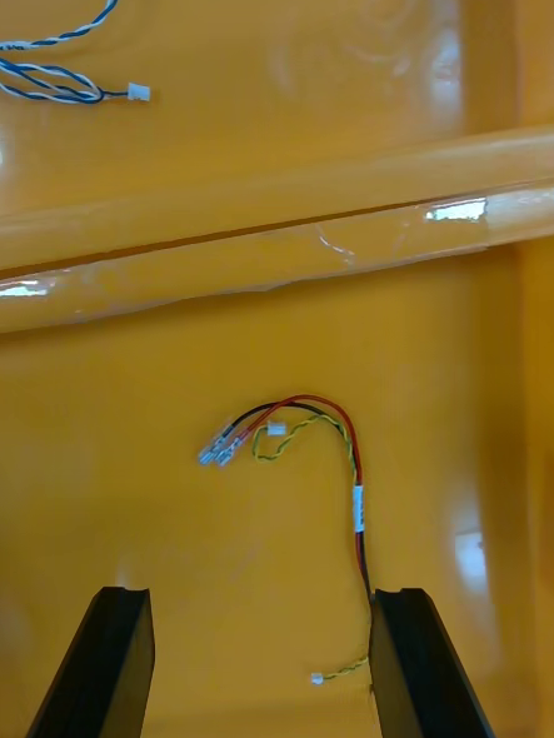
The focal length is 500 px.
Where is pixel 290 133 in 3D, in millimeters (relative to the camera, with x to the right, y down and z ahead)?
(5, -94, 194)

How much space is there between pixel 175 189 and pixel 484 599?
0.24 m

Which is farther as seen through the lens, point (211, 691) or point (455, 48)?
point (211, 691)

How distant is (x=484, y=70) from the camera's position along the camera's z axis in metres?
0.19

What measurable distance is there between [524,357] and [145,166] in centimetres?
18.2

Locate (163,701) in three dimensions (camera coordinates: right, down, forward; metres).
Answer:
(-0.062, 0.181, 0.266)

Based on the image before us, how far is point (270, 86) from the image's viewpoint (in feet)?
0.62

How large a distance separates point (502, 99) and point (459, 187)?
85 mm

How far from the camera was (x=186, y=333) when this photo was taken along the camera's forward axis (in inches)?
8.41

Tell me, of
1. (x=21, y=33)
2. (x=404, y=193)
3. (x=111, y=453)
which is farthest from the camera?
(x=111, y=453)

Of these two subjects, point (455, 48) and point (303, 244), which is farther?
point (455, 48)

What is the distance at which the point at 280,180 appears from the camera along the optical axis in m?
0.14

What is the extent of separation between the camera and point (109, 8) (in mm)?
178

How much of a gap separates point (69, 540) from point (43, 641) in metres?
0.06

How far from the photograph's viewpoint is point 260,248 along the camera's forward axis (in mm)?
143

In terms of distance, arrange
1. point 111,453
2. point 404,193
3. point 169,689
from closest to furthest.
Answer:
point 404,193, point 111,453, point 169,689

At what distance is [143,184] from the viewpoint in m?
0.20

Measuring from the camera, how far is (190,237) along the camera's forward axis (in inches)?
5.61

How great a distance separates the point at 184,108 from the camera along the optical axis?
7.51 inches

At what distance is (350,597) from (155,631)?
0.336 feet

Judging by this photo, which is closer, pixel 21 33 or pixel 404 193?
pixel 404 193

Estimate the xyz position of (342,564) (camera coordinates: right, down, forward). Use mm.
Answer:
(32, 97, 246)

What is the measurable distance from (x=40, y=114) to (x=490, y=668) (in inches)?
13.46
